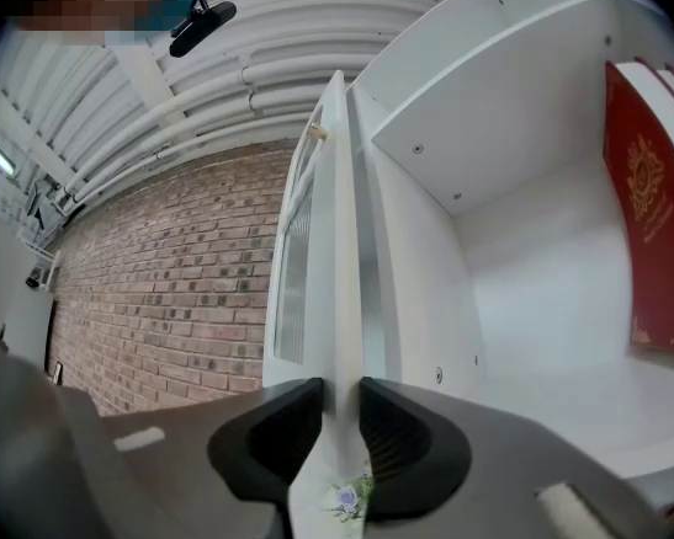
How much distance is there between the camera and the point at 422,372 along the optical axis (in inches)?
4.77

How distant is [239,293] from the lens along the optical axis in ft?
2.109

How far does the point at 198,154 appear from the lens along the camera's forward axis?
107.7cm

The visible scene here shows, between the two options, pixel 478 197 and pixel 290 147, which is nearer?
pixel 478 197

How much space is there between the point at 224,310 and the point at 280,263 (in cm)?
43.8

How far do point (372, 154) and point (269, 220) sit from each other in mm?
666

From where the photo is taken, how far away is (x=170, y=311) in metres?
0.622

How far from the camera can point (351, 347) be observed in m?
0.108

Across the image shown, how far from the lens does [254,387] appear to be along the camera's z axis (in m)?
0.509

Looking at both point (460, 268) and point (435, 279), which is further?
point (460, 268)

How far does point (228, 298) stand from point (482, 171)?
0.794 m

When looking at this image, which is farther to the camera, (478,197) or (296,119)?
(296,119)

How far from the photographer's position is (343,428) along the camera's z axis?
0.300 feet

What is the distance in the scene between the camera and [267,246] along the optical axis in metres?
0.719

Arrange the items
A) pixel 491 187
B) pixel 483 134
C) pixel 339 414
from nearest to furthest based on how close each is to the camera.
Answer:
pixel 339 414 → pixel 483 134 → pixel 491 187

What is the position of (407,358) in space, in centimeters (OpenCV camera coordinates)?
(4.9, 6.2, 11.6)

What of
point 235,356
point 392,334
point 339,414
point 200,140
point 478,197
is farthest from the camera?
point 200,140

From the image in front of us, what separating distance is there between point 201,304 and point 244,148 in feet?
3.408

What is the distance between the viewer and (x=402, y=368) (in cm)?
11.3

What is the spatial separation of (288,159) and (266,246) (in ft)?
1.905

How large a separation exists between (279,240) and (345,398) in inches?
13.08

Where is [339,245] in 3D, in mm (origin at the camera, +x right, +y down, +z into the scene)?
(2, -17, 130)

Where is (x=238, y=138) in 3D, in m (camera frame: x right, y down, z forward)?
(-0.653, -0.881, 1.030)
